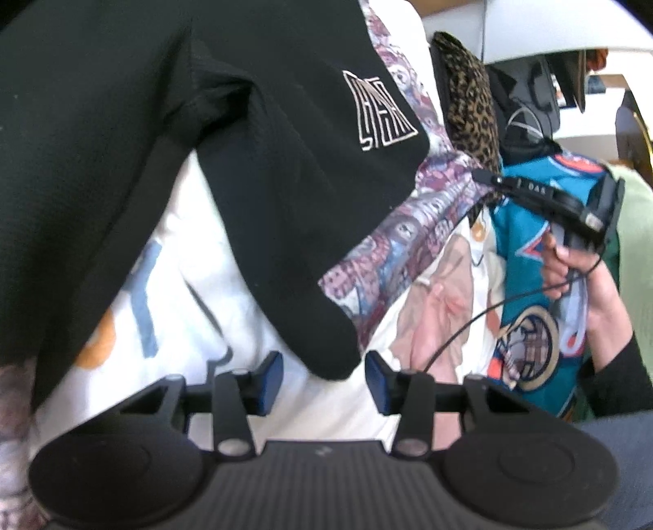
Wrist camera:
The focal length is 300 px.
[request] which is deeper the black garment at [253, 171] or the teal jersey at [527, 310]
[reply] The teal jersey
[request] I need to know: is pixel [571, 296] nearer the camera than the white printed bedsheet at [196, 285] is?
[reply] No
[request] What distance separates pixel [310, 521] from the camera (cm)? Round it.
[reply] 4 cm
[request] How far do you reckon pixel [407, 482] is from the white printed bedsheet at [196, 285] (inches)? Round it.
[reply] 5 in
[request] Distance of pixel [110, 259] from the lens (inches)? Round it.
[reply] 4 in
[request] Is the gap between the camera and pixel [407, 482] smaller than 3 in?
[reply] Yes
